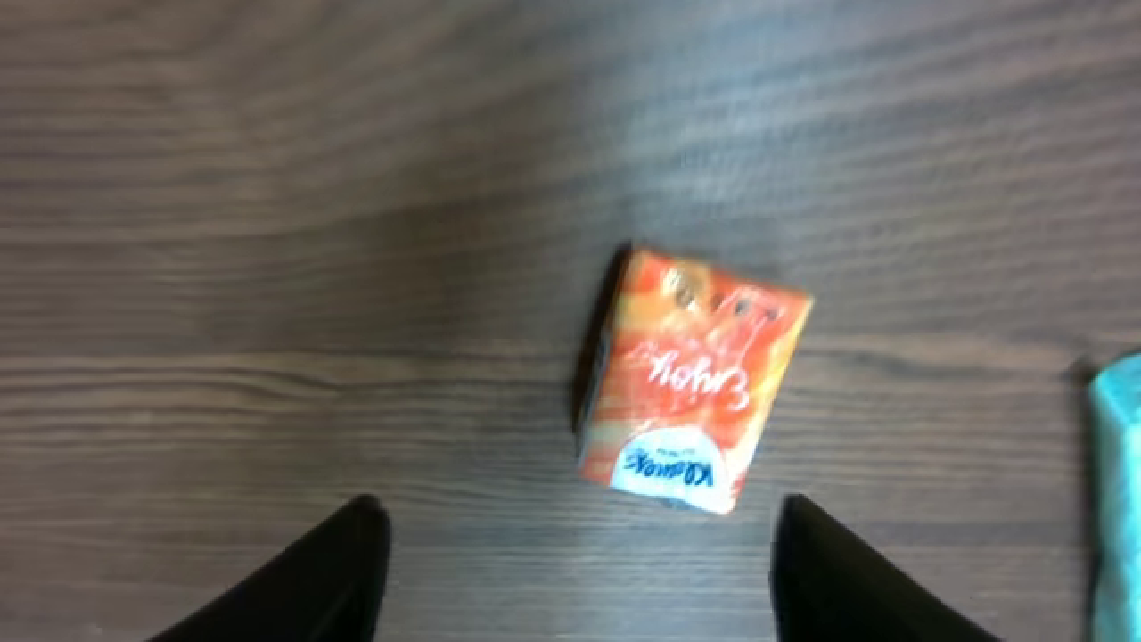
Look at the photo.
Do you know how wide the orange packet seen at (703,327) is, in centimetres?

Approximately 5.3 cm.

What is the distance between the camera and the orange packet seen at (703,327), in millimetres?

It's about 165 mm away.

